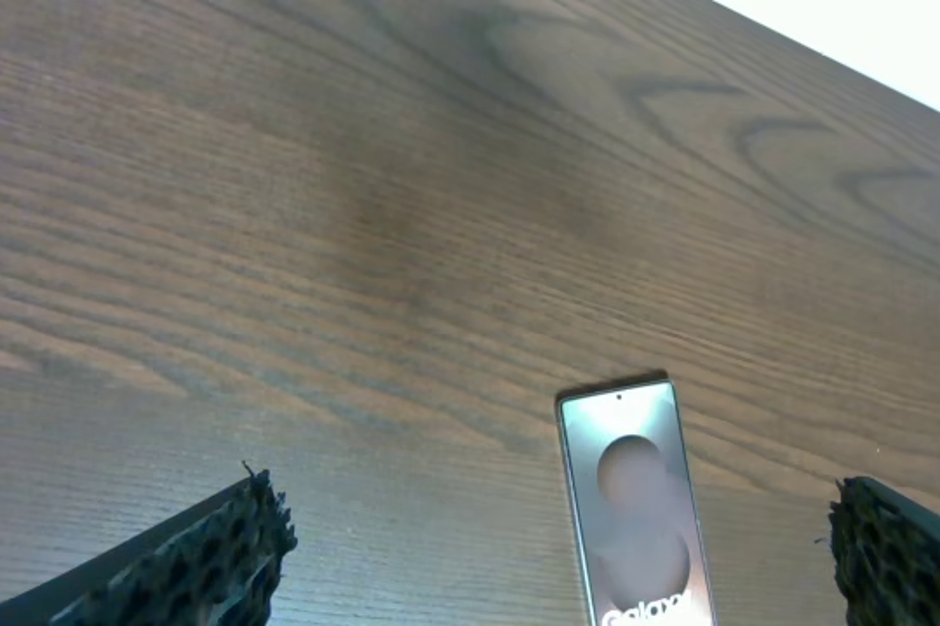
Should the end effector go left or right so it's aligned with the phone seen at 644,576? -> Right.
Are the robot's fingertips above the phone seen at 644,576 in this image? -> Yep.
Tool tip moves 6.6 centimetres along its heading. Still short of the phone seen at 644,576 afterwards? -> Yep.
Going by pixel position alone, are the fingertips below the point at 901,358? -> Yep.
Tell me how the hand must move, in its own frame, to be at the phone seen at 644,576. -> Right 5.8 centimetres / down 21.6 centimetres / forward 16.2 centimetres.
